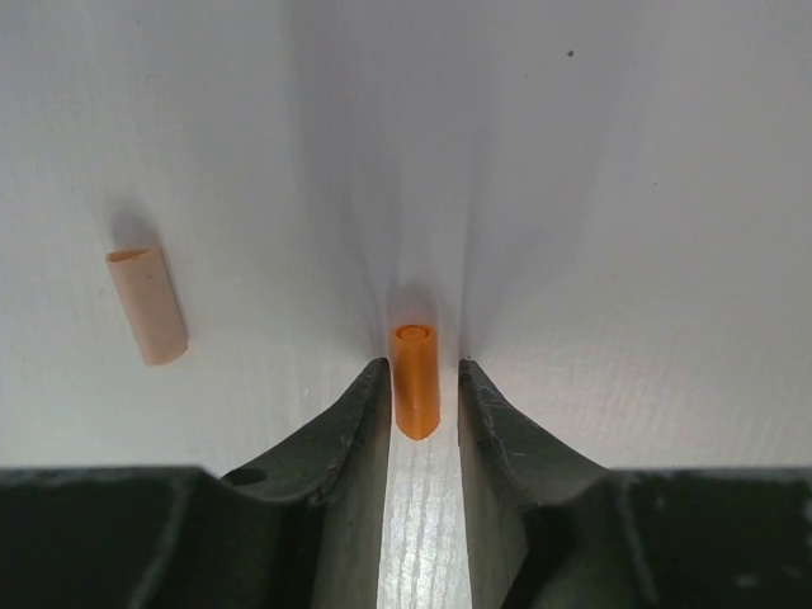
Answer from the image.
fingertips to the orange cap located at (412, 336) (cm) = 1.1
